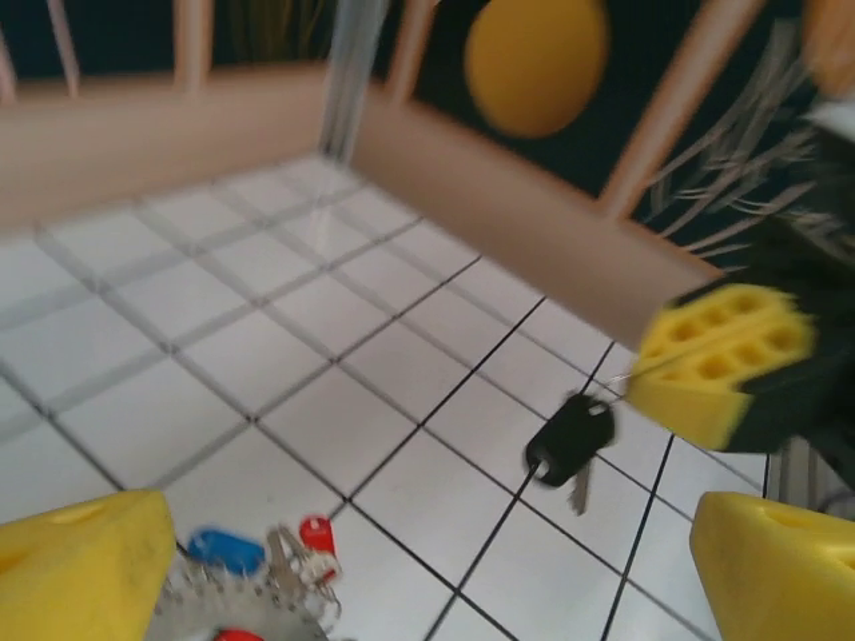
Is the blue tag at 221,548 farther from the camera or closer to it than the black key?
farther
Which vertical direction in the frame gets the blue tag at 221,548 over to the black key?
up
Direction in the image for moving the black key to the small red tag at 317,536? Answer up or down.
down
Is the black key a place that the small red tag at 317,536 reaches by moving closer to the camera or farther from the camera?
closer
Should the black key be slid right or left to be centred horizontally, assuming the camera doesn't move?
left
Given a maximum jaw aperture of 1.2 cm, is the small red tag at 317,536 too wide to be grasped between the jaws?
Yes
